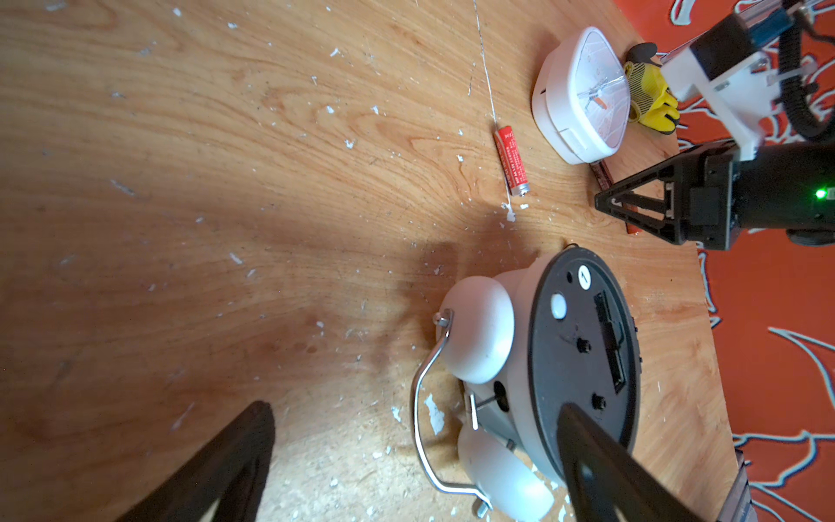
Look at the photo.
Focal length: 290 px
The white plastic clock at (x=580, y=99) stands 4.6 centimetres high.
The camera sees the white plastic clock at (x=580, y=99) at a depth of 25.1 centimetres.
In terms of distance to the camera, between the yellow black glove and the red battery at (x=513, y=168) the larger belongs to the yellow black glove.
